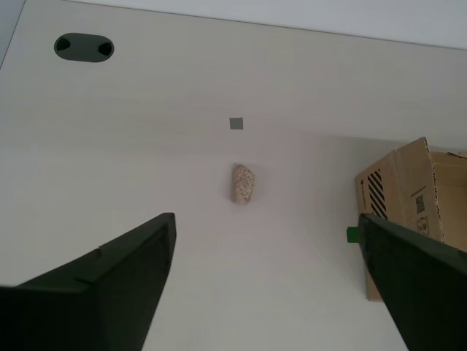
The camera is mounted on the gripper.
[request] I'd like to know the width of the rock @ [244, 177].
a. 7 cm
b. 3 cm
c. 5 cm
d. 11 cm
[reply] b
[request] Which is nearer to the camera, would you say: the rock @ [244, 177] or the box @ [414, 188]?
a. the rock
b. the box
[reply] b
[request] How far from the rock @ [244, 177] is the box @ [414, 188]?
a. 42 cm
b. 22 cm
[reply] b
